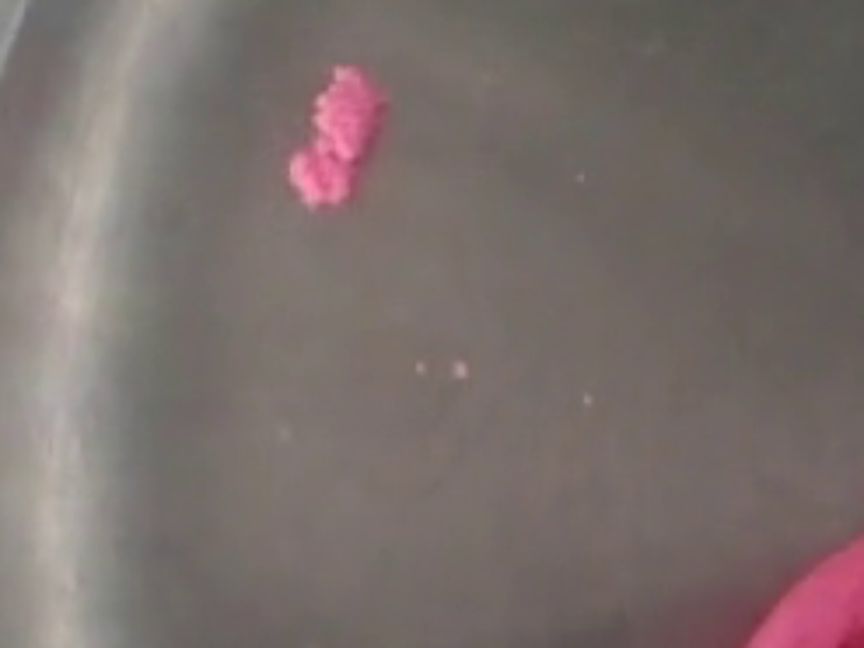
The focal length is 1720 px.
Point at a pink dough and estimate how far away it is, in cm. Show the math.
Pixel: (344, 113)
Edge pixels: (311, 204), (366, 74)
Size in the image = √((366 - 311)² + (204 - 74)²) = 141 px
Actual size ≈ 1.5 cm
Depth = focal length · actual size / size in the image = 1720 · 1.5 / 141 = 18.3 cm
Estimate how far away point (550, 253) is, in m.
0.184
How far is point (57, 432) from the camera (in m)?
0.173
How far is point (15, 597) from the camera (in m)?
0.169
